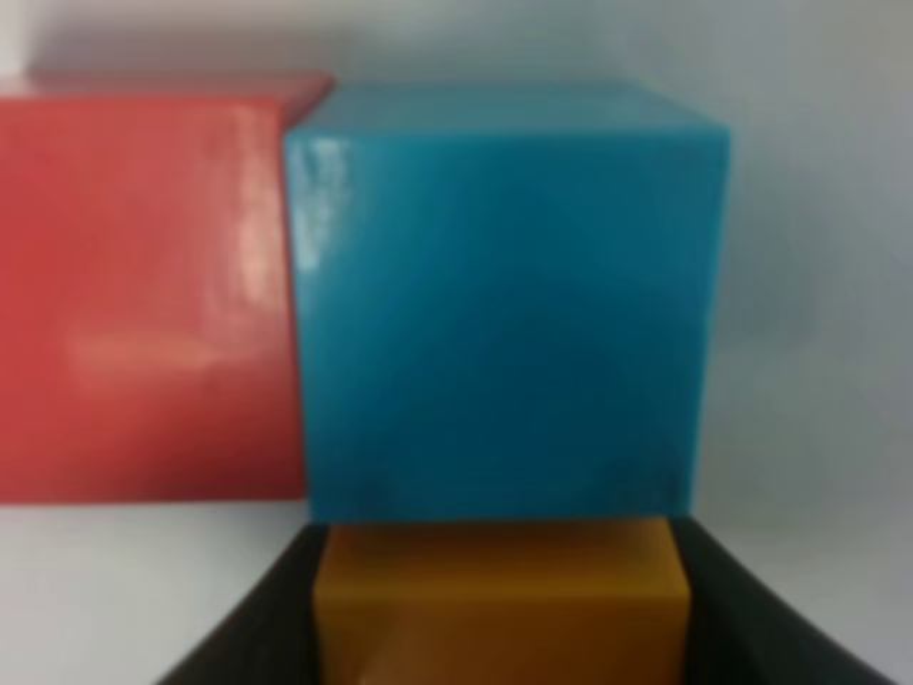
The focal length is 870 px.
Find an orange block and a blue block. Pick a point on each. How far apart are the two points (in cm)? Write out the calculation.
Orange block: pixel (511, 602), depth ≈ 9.8 cm
Blue block: pixel (505, 249), depth ≈ 8.1 cm
Difference in the image plane ≈ 3.8 cm
Depth difference = 9.8 − 8.1 = 1.7 cm
Total distance = √(difference in the image plane² + depth difference²) = √(3.8² + 1.7²) = 4.2 cm
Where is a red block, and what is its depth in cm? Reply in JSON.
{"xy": [150, 378], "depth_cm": 8.8}
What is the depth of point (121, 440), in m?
0.090
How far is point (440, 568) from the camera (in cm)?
10.2
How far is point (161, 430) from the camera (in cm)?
9.0
